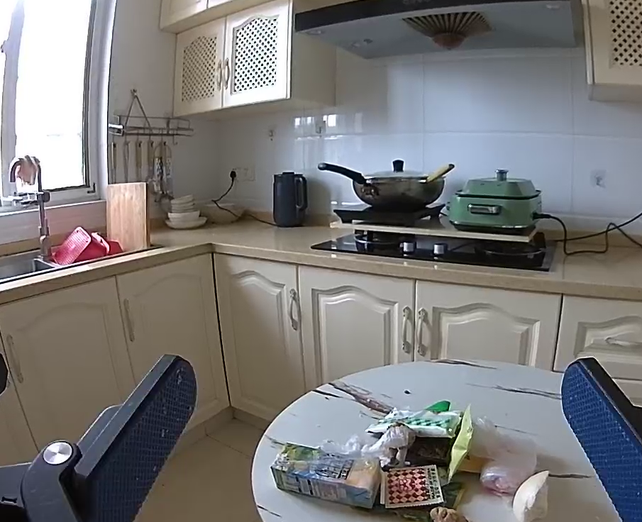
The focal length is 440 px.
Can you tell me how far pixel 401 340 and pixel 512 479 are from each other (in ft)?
2.73

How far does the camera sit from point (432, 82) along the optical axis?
1611mm

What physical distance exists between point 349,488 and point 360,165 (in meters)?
1.57

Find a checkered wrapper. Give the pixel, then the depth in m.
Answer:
(414,486), 0.452 m

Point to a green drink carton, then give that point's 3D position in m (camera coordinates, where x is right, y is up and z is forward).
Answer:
[325,476], at (0.000, -0.243, 0.453)

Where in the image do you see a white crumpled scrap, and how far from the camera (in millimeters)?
[531, 497], 372 millimeters

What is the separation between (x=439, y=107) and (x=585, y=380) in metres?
1.70

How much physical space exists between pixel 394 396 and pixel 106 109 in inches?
68.91

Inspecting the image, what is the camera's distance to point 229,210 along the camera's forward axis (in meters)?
2.18

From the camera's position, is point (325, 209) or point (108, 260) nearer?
point (108, 260)

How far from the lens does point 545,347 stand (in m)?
1.03

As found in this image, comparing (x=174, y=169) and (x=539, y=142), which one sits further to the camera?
(x=174, y=169)

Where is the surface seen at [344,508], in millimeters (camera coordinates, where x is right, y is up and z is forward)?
(19, -283, 442)

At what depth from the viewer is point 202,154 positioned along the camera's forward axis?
2220 millimetres

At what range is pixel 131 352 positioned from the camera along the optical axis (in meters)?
1.36

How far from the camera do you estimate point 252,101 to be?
1746 mm

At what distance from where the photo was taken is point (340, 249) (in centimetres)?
142.1

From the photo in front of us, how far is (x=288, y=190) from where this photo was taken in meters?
1.91

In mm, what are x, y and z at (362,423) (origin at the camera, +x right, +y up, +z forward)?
(57, -241, 616)

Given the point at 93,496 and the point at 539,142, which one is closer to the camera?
the point at 93,496
